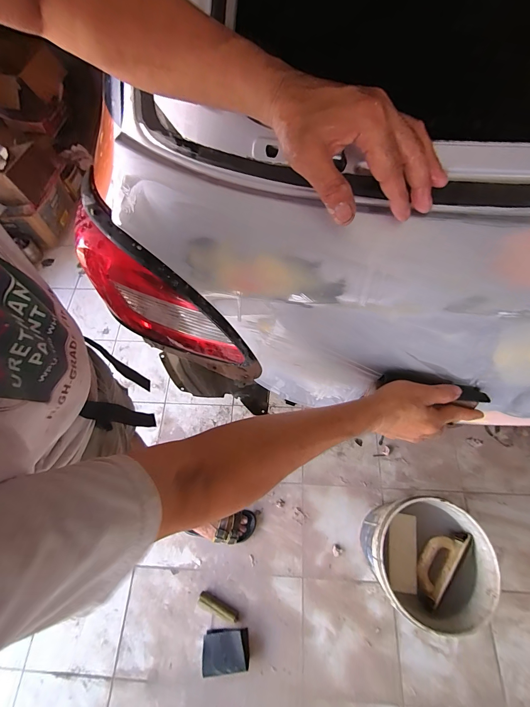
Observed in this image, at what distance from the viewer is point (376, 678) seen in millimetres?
929

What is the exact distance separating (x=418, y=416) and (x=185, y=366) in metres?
0.680

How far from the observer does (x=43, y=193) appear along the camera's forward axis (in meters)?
1.529

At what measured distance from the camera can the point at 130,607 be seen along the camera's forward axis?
3.319 feet

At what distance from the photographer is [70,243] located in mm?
1545

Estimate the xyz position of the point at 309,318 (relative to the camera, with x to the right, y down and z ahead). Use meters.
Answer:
(0.054, -0.043, 0.372)

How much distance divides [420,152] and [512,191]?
0.107 m

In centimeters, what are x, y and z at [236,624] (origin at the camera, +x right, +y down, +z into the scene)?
(-9.1, 86.4, 97.4)

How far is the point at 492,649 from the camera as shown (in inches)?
36.79

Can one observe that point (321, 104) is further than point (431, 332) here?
No

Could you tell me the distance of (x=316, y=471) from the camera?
1172mm

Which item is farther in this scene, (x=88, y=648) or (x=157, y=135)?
(x=88, y=648)

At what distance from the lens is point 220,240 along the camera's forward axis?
0.350 meters

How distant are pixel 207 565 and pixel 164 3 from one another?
130.0 centimetres

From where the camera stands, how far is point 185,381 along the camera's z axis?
979mm

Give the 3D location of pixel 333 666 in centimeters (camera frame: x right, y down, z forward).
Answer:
(20.9, 95.2, 93.0)

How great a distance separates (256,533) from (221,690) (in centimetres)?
41.3

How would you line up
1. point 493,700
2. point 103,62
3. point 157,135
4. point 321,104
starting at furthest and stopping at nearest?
point 493,700 → point 157,135 → point 103,62 → point 321,104

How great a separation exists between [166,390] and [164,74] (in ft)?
3.880

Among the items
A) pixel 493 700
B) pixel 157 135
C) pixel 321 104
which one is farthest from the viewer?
pixel 493 700

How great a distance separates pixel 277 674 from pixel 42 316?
3.990 ft

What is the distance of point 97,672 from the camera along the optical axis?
0.948m

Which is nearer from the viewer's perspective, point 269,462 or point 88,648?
point 269,462
